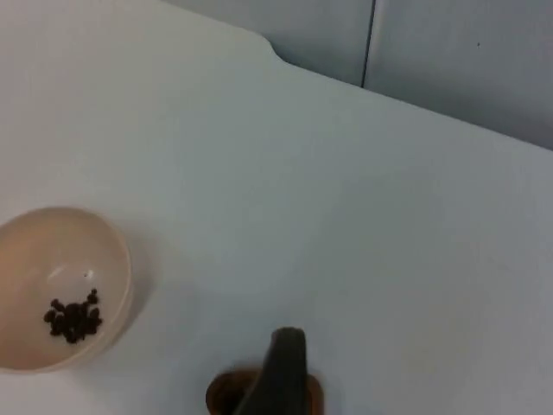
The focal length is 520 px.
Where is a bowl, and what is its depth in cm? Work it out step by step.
Pixel: (60, 252)
Opposite edges: (66, 207), (66, 367)
Apparent size = 367 - 207 = 160 px
Physical size ≈ 13.9 cm
Distance = focal length · physical size / apparent size = 520 · 13.9 / 160 = 45.2 cm
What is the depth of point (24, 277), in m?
0.48
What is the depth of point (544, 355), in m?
0.45
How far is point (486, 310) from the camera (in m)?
0.47
